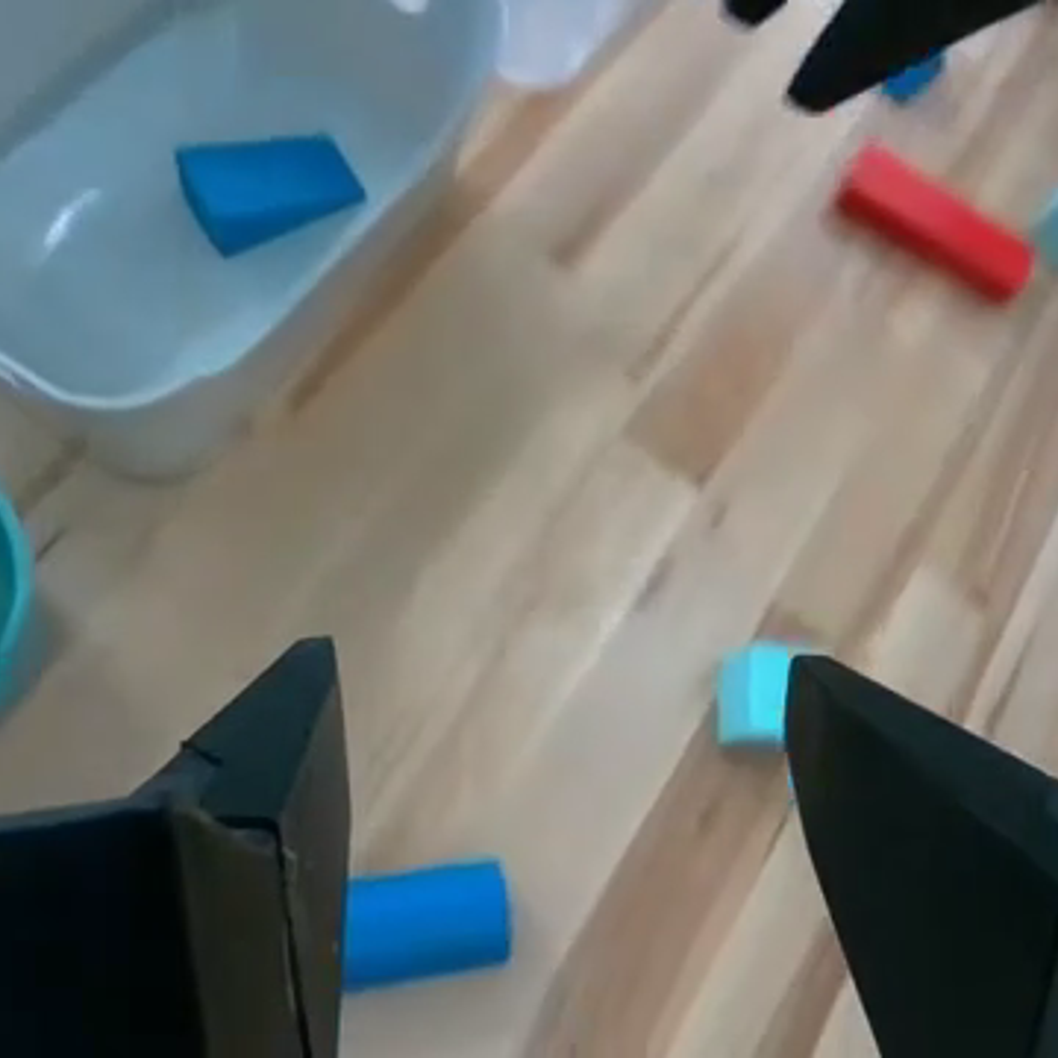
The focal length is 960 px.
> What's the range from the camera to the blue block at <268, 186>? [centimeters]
about 33.5 cm
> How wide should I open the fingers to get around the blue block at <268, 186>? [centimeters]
about 3.3 cm
